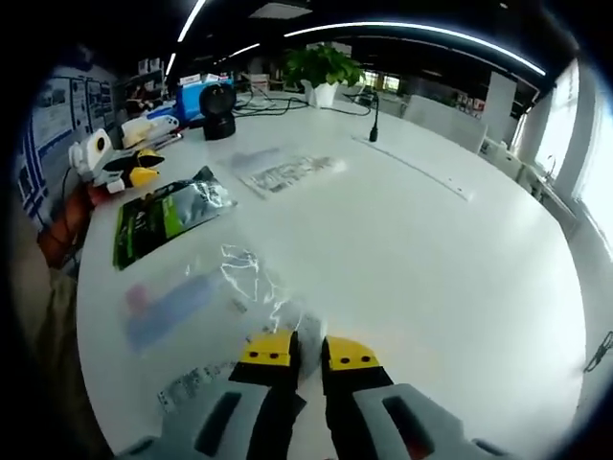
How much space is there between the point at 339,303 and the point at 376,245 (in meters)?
0.074

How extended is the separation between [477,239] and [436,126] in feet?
2.841

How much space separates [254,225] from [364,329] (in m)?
0.141

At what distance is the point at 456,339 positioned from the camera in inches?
4.87

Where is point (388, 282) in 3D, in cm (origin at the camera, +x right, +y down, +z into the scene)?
(6.0, 3.9, 16.4)

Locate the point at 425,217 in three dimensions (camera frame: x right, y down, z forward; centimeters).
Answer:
(14.0, -2.5, 23.7)

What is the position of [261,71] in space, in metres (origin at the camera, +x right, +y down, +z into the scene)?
(-1.451, -4.278, 3.807)

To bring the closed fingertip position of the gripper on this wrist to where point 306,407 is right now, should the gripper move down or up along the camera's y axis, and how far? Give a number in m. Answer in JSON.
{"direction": "down", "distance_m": 0.048}

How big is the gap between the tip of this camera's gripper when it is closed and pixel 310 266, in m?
0.054

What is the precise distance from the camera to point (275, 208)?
22.0 cm

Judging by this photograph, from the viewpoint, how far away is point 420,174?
13.02 inches

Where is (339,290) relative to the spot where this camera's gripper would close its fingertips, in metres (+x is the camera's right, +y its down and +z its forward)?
(0.006, -0.013, 0.027)

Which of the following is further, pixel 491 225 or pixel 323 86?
pixel 323 86

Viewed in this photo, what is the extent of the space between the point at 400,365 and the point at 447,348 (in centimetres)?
4.6

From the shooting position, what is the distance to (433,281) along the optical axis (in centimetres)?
16.6

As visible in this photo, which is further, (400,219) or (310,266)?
(400,219)

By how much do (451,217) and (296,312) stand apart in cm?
24.7

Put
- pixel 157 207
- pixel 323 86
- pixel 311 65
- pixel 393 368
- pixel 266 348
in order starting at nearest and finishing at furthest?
pixel 266 348 < pixel 393 368 < pixel 157 207 < pixel 311 65 < pixel 323 86

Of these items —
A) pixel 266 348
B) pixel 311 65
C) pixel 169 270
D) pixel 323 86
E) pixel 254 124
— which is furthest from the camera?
pixel 323 86

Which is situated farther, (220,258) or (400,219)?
(400,219)

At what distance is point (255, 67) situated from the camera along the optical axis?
3.682 m

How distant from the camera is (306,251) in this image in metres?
0.180

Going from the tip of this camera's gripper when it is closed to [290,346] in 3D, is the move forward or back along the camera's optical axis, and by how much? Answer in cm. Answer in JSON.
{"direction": "back", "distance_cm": 4.2}

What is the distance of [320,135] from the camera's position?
423 mm

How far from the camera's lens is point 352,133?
46.4cm

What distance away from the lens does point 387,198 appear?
25.6cm

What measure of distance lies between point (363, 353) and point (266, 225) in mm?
152
